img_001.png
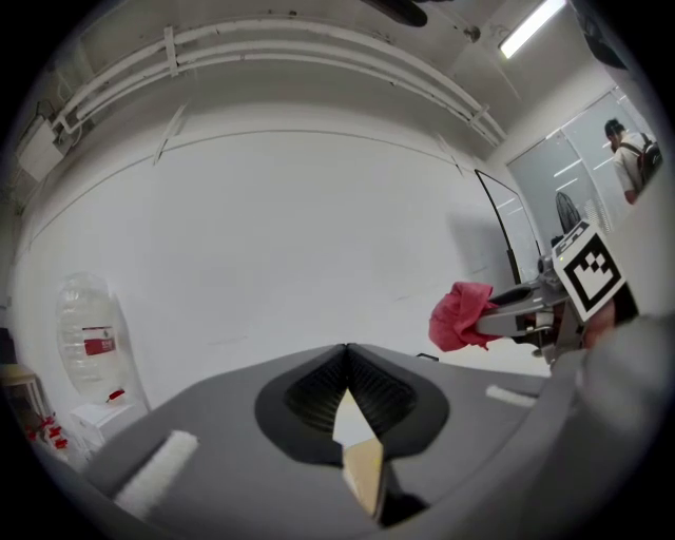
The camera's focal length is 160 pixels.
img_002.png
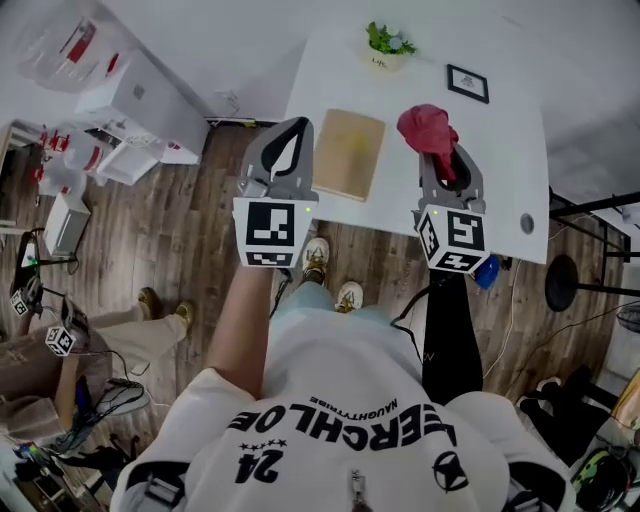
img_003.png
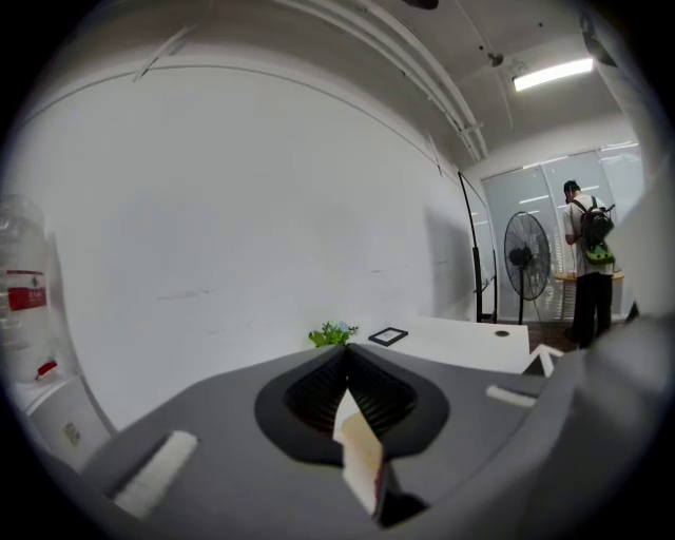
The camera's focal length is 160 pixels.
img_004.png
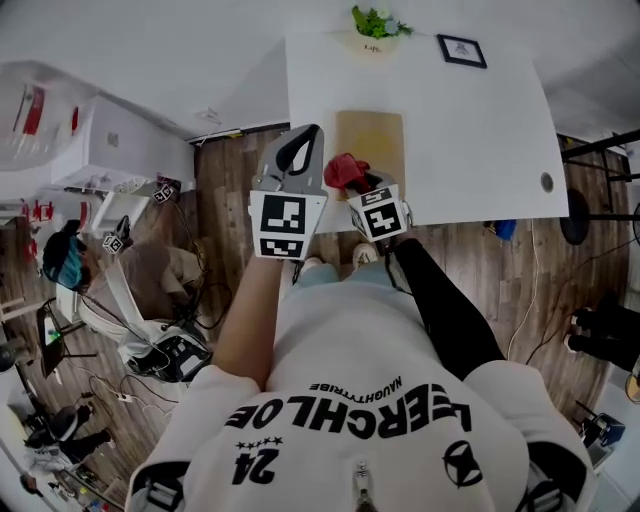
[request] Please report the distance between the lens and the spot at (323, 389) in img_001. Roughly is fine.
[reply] Approx. 79 millimeters.
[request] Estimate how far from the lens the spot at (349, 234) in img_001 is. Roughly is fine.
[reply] Approx. 705 millimeters.
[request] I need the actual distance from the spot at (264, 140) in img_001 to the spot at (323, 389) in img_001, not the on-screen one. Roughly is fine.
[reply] Approx. 1087 millimeters.
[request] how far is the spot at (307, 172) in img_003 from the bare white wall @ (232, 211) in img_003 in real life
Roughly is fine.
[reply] Approx. 327 millimeters.
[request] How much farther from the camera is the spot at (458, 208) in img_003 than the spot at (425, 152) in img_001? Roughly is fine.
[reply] 496 millimeters.
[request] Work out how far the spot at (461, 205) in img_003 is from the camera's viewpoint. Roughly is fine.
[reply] Approx. 1708 millimeters.
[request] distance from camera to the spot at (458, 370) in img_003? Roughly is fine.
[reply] Approx. 61 millimeters.
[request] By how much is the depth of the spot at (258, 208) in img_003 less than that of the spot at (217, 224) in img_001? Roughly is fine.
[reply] 83 millimeters.
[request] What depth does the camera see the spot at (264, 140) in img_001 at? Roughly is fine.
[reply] Approx. 699 millimeters.
